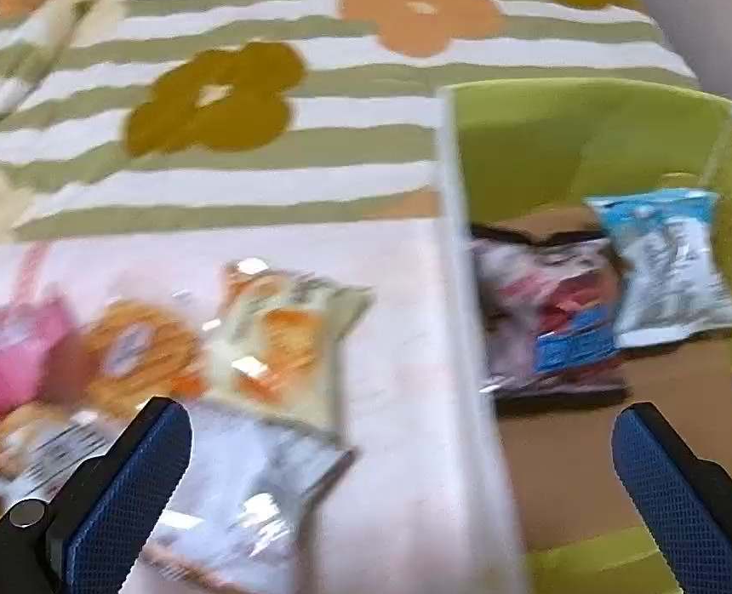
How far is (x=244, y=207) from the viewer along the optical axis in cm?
65.6

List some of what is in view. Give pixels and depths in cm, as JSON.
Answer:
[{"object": "yellow-orange packet", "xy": [289, 351], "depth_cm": 31.8}, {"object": "table", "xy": [404, 589], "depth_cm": 30.3}, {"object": "silvery packet", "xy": [251, 495], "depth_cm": 28.2}, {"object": "pink packet", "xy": [4, 355], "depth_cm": 29.0}]

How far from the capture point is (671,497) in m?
0.08

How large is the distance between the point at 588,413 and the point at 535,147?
0.19m

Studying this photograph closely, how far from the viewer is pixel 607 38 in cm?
83.8

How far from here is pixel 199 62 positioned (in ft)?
2.61

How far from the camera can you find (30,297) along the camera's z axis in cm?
38.9

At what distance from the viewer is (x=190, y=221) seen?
64.0 cm

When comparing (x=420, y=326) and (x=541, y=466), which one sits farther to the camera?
(x=420, y=326)

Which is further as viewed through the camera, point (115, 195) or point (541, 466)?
point (115, 195)

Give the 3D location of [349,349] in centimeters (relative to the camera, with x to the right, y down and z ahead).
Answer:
(-1.2, 3.8, 37.9)

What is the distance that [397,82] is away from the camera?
77.7 cm

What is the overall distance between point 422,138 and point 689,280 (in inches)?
19.10

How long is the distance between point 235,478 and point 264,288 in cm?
12.9

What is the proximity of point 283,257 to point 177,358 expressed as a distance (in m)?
0.12

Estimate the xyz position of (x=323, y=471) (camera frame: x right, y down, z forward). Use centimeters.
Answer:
(-2.7, 10.8, 31.4)

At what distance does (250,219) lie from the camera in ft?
2.12
